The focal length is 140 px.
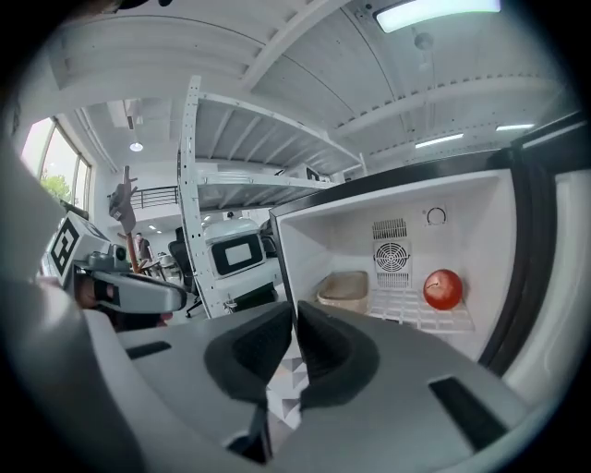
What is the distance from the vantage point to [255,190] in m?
0.782

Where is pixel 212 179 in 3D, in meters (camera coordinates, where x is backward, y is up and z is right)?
(-0.440, 0.195, -0.294)

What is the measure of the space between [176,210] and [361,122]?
583.5 cm

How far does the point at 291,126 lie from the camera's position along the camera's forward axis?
766 mm

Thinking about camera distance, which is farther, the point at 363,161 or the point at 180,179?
the point at 363,161

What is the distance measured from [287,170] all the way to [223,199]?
1.880 ft

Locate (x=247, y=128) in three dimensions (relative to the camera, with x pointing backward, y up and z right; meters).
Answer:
(-0.723, 0.656, -0.297)

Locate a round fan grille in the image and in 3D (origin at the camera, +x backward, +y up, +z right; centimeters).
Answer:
[392, 257], at (-31.9, -6.1, 25.8)

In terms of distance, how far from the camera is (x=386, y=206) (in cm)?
31.8

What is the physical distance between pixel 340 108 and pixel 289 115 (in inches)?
36.57

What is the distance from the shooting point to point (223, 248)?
1.906ft

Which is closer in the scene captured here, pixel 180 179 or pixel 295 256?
pixel 295 256

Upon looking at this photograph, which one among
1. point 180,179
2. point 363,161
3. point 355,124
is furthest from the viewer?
point 355,124

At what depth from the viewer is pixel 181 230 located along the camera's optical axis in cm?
131.0

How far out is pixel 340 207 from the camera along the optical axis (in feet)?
0.720

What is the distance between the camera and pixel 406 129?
6.967 ft

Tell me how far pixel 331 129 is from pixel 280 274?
9.231 ft

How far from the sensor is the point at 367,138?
2.568 m
